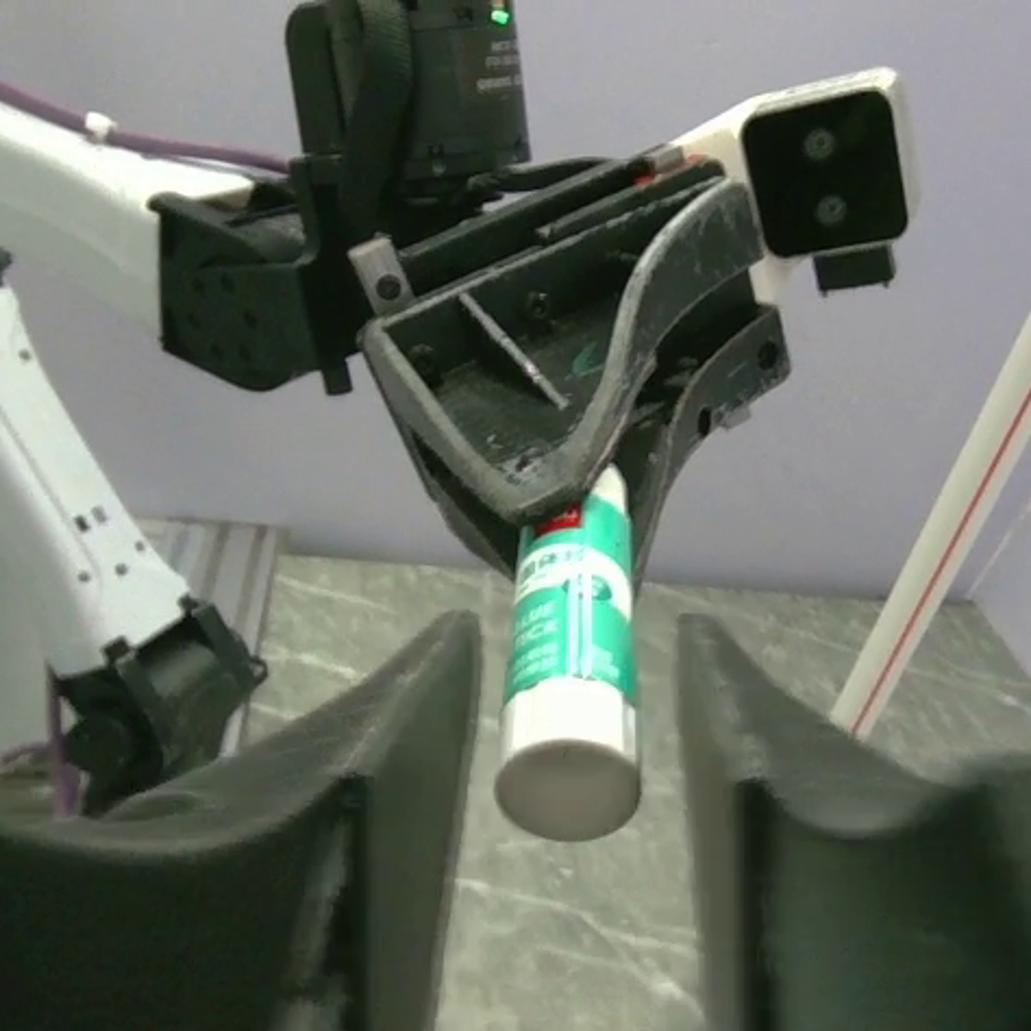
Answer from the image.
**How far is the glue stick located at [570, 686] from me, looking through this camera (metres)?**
0.127 metres

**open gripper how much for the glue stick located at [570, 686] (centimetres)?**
1.7 centimetres

